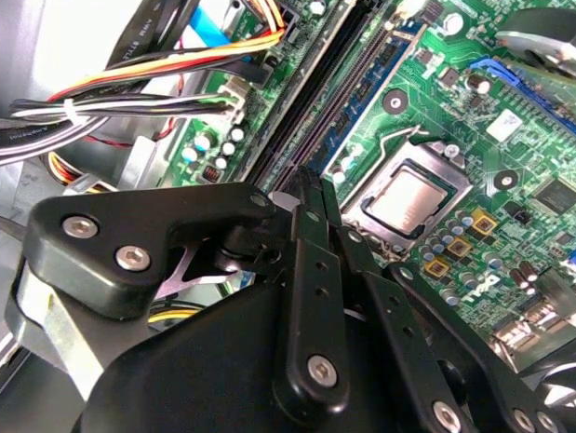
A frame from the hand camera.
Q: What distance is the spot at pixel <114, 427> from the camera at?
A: 50 mm
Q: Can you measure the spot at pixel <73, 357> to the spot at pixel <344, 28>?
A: 153 mm
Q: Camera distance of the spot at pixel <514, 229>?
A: 209 mm
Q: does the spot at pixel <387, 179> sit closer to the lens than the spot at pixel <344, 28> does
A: no
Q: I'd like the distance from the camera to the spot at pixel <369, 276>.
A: 105 mm
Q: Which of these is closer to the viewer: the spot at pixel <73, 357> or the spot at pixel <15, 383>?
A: the spot at pixel <73, 357>
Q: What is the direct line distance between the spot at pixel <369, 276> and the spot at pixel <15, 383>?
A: 207 mm
